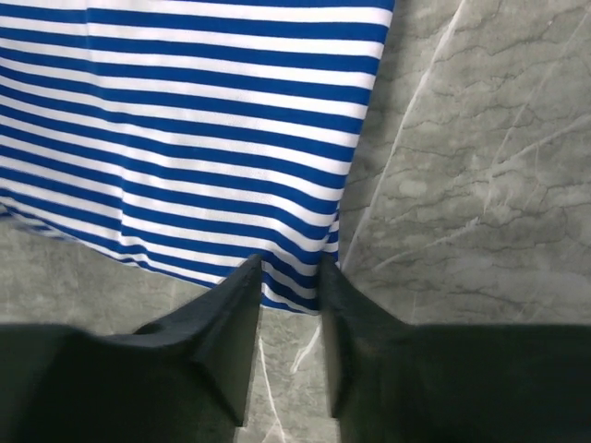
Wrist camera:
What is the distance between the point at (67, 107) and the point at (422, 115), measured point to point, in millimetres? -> roughly 162 mm
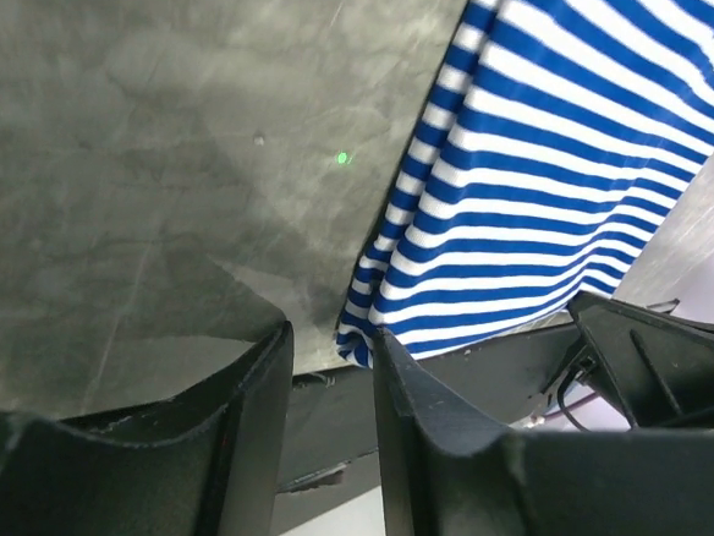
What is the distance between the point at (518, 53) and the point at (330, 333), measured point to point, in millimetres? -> roughly 102 mm
